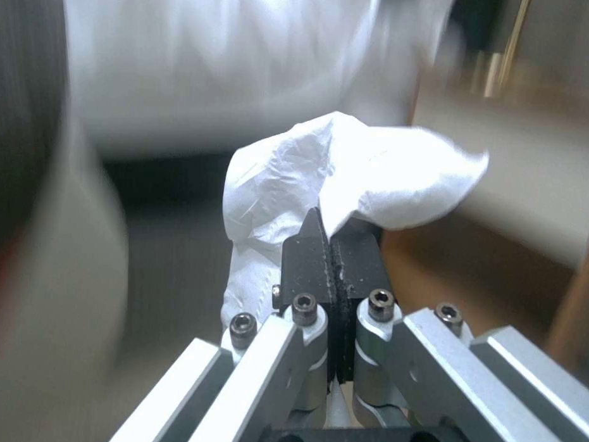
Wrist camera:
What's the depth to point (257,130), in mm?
Around 477 mm
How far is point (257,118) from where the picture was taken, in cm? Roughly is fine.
Around 47 cm
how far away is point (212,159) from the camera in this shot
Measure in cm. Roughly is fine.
Around 46 cm
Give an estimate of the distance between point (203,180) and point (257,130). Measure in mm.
Around 100 mm
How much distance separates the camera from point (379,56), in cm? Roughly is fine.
Around 54 cm
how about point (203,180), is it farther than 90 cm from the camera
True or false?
False
